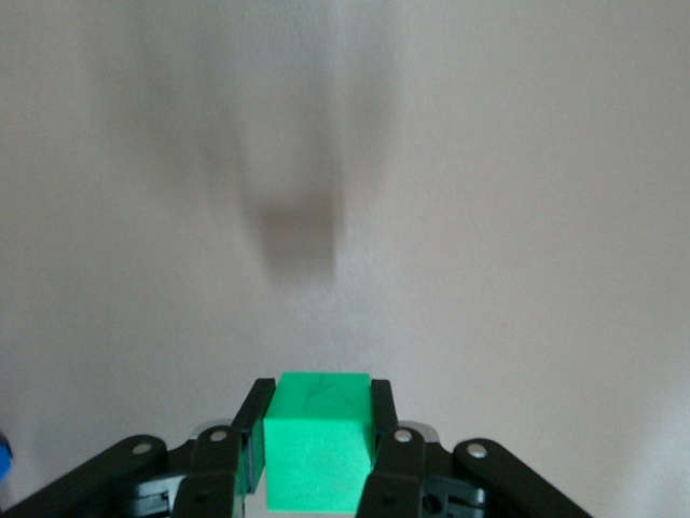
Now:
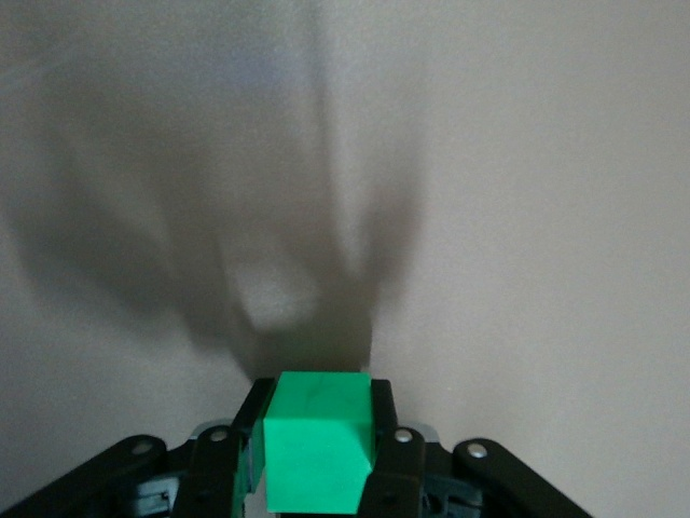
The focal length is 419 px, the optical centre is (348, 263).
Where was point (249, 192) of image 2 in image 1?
hidden
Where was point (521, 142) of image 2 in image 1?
hidden
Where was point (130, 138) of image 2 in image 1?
hidden
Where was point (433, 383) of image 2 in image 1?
out of view
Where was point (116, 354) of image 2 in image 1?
out of view
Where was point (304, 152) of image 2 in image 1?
hidden
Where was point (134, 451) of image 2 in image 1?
on the gripper
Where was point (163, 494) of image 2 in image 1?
on the gripper
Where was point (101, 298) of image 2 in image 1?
out of view
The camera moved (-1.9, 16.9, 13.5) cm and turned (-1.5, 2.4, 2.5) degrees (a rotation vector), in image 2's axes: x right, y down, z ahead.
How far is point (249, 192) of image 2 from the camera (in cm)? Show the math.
Same point in image 1: hidden, so can't triangulate
Estimated depth ≈ 13.9 cm
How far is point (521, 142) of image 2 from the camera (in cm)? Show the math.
Same point in image 1: hidden, so can't triangulate
Estimated depth ≈ 14.4 cm
